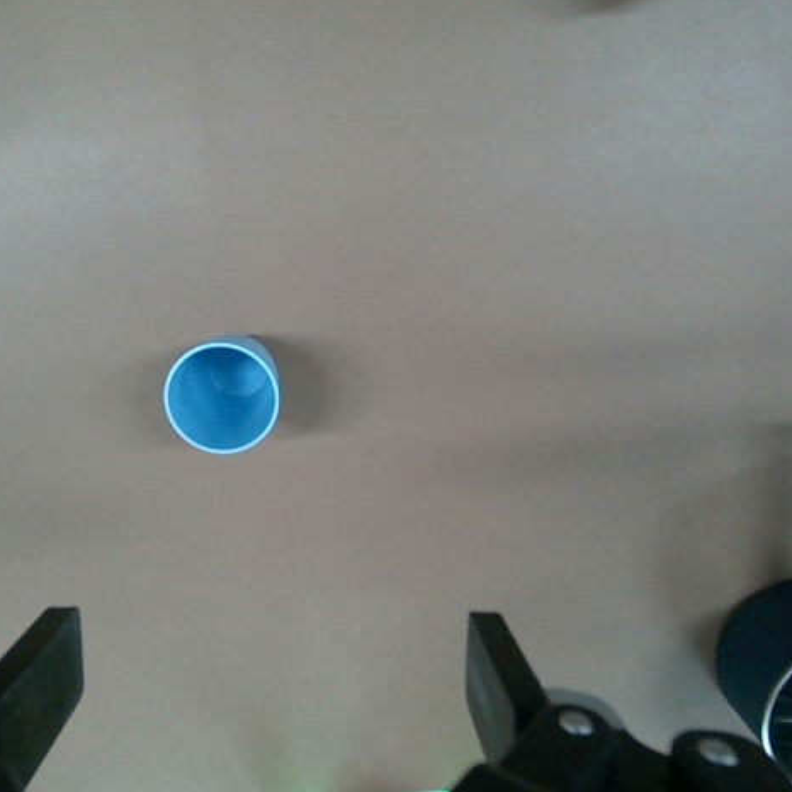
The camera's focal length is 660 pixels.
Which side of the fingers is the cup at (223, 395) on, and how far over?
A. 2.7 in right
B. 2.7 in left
B. 2.7 in left
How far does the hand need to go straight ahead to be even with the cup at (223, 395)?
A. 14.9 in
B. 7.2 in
A. 14.9 in
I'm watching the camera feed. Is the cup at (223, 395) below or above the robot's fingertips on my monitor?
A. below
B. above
B. above
